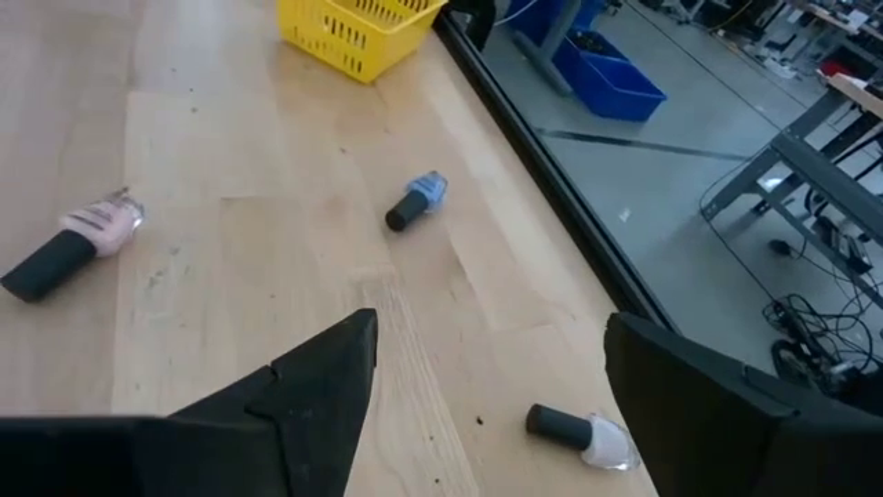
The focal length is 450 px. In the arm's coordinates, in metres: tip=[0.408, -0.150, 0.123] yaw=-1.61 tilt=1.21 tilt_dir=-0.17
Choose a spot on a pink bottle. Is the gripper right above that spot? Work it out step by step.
Pink bottle: at (100, 225)
Spot straight below the gripper: (372, 493)
Error right in the picture ≈ -0.143 m
Error up in the picture ≈ 0.086 m
Picture right, in the arm's axes = (cos(yaw), sin(yaw)) = (cos(-1.61), sin(-1.61)) = (-0.039, -0.999)
Picture up, in the arm's axes = (-sin(yaw), cos(yaw)) = (0.999, -0.039)
Move = error right × picture right + error up × picture up = -0.143 × (-0.039, -0.999) + 0.086 × (0.999, -0.039) = (0.091, 0.140) m
Target = tip + move = (0.408, -0.150) + (0.091, 0.140) = (0.499, -0.010) m
Length of the move = √(0.091² + 0.140²) = 0.167 m
Lined up (within 0.02 m)? 0.167 ≥ 0.02, so no
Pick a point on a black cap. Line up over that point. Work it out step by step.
Black cap: at (65, 253)
Spot straight below the gripper: (372, 493)
Error right in the picture ≈ -0.150 m
Error up in the picture ≈ 0.070 m
Picture right, in the arm's axes = (cos(yaw), sin(yaw)) = (cos(-1.61), sin(-1.61)) = (-0.039, -0.999)
Picture up, in the arm's axes = (-sin(yaw), cos(yaw)) = (0.999, -0.039)
Move = error right × picture right + error up × picture up = -0.150 × (-0.039, -0.999) + 0.070 × (0.999, -0.039) = (0.076, 0.147) m
Target = tip + move = (0.408, -0.150) + (0.076, 0.147) = (0.484, -0.003) m
Length of the move = √(0.076² + 0.147²) = 0.165 m
Lined up before moving (within 0.02 m)? 0.165 ≥ 0.02, so no
